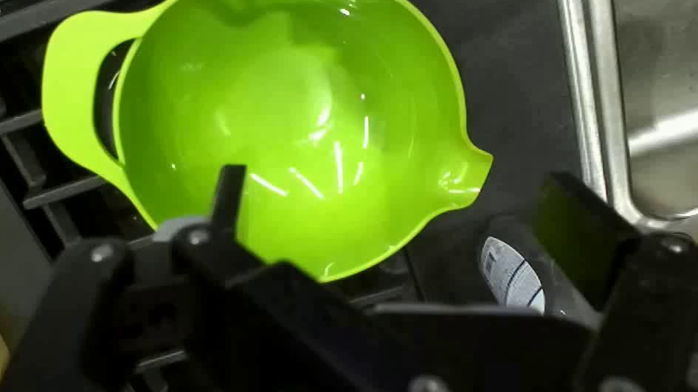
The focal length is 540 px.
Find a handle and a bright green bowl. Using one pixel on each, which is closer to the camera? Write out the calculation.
Handle: at (91, 32), depth ≈ 27.4 cm
Bright green bowl: at (291, 79), depth ≈ 35.8 cm
Comparison: 27.4 < 35.8
Closer: handle
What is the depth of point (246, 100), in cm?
35.9
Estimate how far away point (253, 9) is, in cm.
31.0
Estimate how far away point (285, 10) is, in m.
0.316
